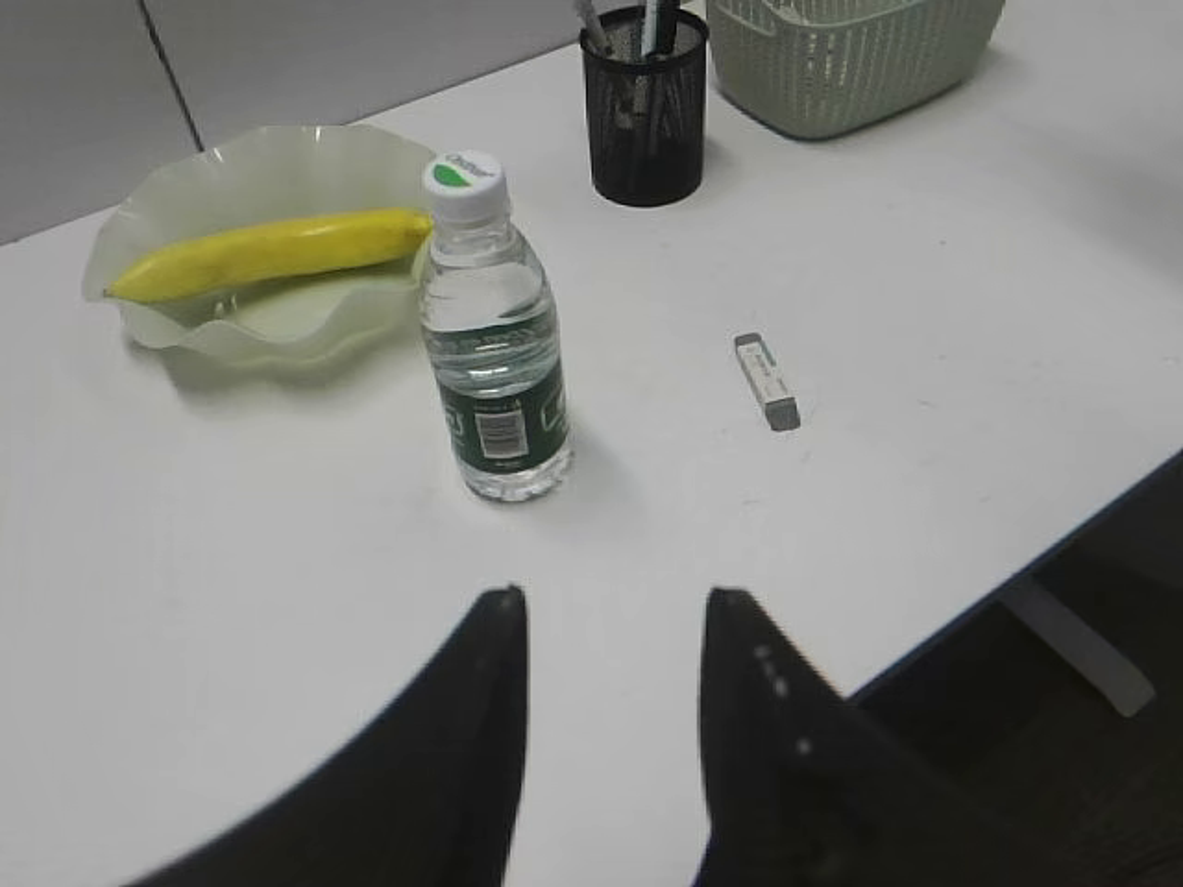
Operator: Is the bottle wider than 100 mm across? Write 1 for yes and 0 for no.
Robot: 0
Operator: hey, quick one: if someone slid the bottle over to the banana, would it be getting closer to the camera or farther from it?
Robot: farther
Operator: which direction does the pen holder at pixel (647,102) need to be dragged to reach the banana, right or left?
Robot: left
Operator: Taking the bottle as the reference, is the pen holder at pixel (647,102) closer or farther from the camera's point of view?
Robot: farther
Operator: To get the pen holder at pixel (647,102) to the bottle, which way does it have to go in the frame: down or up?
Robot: down
